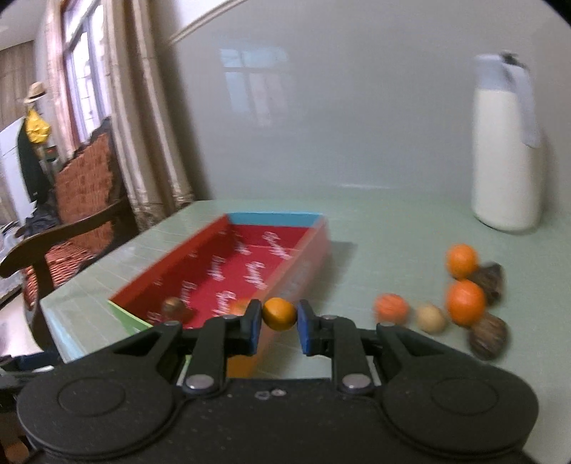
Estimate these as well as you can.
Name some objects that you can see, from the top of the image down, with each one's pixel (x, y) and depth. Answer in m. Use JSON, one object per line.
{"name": "beige curtain", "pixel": [155, 177], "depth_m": 0.749}
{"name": "wooden armchair", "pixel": [96, 217], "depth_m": 0.709}
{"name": "red cardboard box", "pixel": [262, 256], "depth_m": 0.386}
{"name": "brown round nut", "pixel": [173, 308], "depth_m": 0.271}
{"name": "beige round ball", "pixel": [430, 319], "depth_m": 0.193}
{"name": "brown round nut", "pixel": [488, 337], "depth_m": 0.151}

